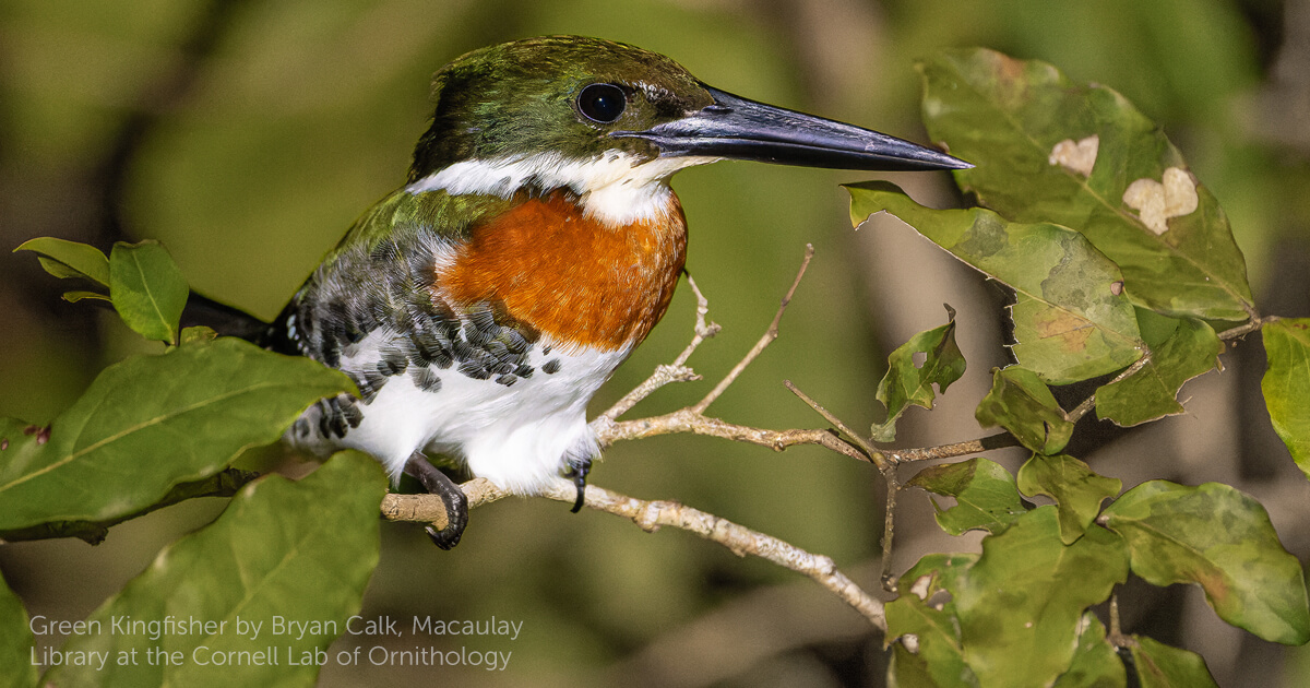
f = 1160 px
The camera sees the bare twig at (666, 518) at a depth of 18 centimeters.
The depth of the perched bird at (531, 257) exceeds that of the surface at (10, 506) by 6 centimeters.
The camera sees the surface at (145, 377) at a depth of 12 centimeters.
The distance separating the bare twig at (666, 518) and the perched bird at (531, 257) is roughly 5 centimeters.
The surface at (493, 142) lies at roughly 18 centimeters from the camera.
The camera is separated from the surface at (630, 222) by 18 centimeters.
The direct distance between the surface at (145, 377) and the surface at (10, 506) works out to 2 centimeters.
